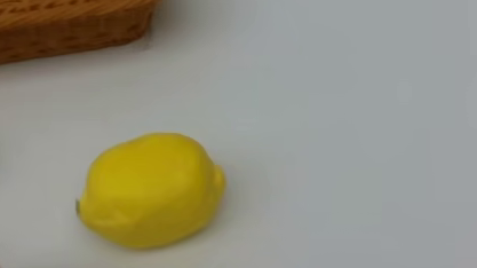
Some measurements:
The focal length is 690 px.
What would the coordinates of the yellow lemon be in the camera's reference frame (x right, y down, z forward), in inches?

-1.8, 1.6, 15.4

